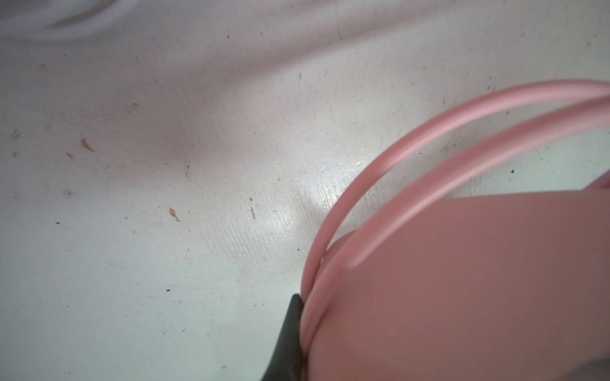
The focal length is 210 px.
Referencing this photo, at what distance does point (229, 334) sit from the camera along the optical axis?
205mm

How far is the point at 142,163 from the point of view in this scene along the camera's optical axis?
0.468 feet

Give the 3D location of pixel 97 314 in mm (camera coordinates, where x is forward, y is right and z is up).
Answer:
(174, -172, -98)

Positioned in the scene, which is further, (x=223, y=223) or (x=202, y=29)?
(x=223, y=223)

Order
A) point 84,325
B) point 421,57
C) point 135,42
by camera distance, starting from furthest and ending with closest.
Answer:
point 84,325, point 421,57, point 135,42

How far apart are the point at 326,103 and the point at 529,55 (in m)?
0.16

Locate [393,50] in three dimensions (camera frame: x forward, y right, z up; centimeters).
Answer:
(14.5, 5.9, 8.7)

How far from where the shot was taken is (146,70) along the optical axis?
126 mm

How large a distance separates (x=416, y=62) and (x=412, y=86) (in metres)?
0.01

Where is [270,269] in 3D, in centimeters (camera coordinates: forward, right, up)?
(18.8, -3.2, -6.7)

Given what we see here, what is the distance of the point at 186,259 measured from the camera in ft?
0.56

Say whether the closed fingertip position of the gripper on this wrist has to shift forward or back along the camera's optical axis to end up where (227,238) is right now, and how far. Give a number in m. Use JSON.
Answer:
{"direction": "forward", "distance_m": 0.077}

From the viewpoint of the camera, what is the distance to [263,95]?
0.14m

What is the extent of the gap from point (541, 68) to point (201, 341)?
1.194ft

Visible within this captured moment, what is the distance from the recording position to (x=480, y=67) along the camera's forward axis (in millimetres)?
159

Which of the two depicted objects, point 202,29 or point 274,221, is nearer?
point 202,29

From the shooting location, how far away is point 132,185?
146 mm

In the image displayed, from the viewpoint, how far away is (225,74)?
0.437ft

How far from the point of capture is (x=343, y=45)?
139 mm

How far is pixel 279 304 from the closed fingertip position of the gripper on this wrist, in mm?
124

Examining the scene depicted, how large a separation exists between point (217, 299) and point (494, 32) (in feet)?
0.96

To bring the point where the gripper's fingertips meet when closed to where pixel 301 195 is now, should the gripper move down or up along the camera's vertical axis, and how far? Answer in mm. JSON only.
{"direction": "up", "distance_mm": 44}

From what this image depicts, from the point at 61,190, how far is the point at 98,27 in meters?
0.10

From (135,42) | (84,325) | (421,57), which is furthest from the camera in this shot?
(84,325)

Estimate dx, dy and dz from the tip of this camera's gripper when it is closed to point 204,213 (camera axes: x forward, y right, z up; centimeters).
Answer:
(6.7, -7.7, 3.2)

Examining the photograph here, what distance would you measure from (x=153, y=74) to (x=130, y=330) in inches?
7.82
